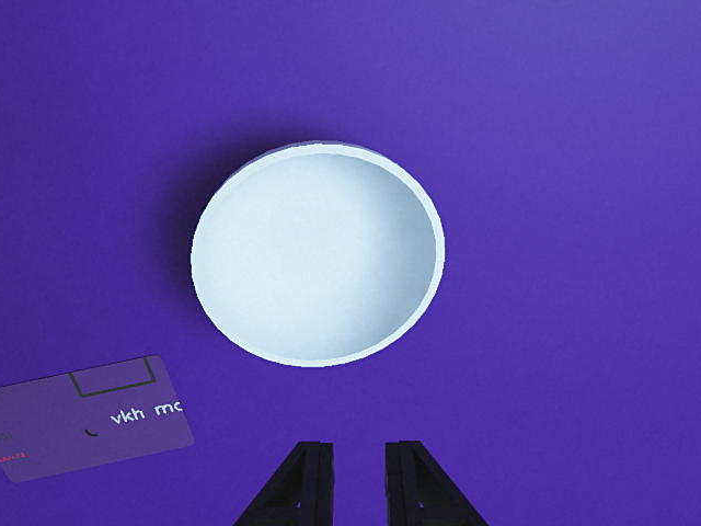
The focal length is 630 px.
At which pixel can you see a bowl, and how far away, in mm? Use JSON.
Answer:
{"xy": [318, 253], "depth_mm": 245}

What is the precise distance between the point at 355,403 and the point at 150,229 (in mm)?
123

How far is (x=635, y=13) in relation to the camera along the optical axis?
8.65 inches

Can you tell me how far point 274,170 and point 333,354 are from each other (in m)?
0.073

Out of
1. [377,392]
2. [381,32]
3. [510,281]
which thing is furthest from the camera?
[377,392]

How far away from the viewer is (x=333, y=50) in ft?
0.697

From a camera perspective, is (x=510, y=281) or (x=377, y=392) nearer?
(x=510, y=281)

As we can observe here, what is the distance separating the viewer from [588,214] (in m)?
0.257

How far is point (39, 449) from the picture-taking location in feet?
0.916

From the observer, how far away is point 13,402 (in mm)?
265

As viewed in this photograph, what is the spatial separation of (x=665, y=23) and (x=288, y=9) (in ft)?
0.436

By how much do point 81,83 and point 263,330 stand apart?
0.350 ft

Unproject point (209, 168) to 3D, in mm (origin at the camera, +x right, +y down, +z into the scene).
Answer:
(-51, -34, 227)

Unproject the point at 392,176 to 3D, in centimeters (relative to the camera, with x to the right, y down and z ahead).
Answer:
(1.5, -3.0, 21.7)

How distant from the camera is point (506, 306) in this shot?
10.82 inches

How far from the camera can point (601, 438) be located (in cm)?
32.5

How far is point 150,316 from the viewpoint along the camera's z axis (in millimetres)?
254

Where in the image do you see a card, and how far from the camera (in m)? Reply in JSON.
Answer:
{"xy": [80, 418], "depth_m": 0.273}

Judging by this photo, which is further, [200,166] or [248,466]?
[248,466]
